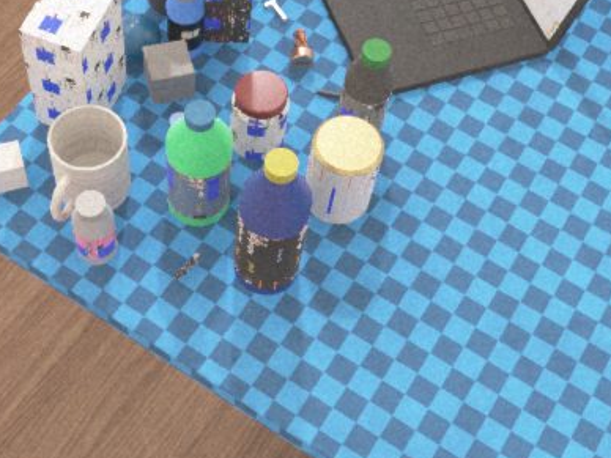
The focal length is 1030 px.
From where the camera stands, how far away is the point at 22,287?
2034 mm

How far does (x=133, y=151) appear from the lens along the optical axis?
1154 mm

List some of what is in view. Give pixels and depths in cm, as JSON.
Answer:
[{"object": "box", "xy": [74, 46], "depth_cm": 101.4}, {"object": "mug", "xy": [88, 147], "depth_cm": 113.1}, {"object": "bottle", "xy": [199, 166], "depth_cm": 101.3}]

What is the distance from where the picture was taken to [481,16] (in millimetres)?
1281

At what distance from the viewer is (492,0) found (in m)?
1.295

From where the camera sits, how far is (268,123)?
109.6cm

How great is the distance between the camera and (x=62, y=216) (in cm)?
106.0

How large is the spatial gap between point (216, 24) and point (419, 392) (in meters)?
0.488

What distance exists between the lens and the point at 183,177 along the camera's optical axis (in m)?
1.033

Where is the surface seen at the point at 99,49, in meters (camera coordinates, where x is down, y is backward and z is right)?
(-0.188, -1.066, -0.216)

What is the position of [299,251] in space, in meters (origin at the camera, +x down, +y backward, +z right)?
(0.022, -1.033, -0.006)

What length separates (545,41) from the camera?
49.97 inches
